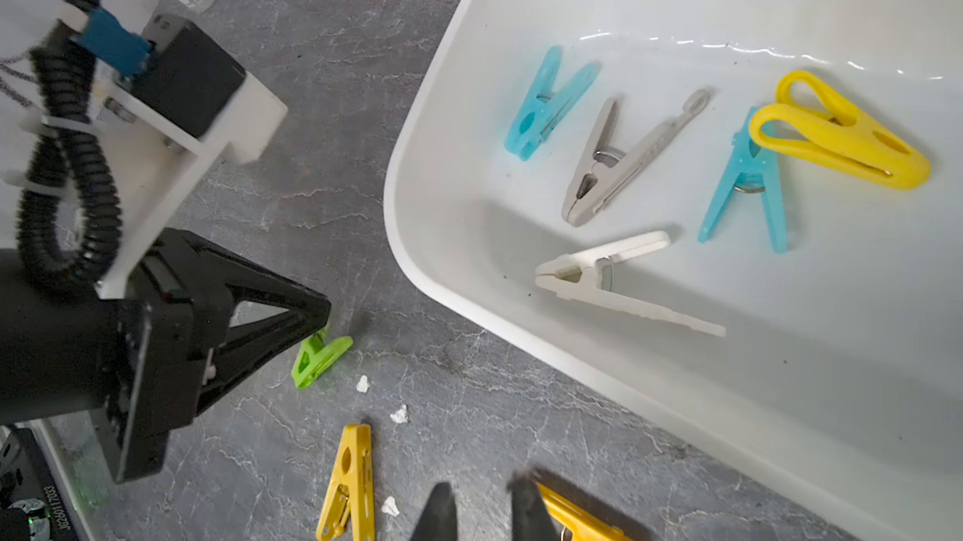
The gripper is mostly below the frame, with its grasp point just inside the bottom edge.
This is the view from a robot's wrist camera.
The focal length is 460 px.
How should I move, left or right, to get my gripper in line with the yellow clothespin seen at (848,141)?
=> Right
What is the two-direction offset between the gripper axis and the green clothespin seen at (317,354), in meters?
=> 0.090 m to the left, 0.077 m down
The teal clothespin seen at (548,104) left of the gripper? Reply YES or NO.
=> NO
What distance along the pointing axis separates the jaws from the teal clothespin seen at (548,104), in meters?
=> 0.172 m
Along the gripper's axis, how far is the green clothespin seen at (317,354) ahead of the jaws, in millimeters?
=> 144 mm
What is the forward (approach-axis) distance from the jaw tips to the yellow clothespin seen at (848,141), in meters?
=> 0.100 m
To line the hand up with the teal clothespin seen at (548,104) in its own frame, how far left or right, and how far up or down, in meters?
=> 0.035 m to the right, 0.046 m up
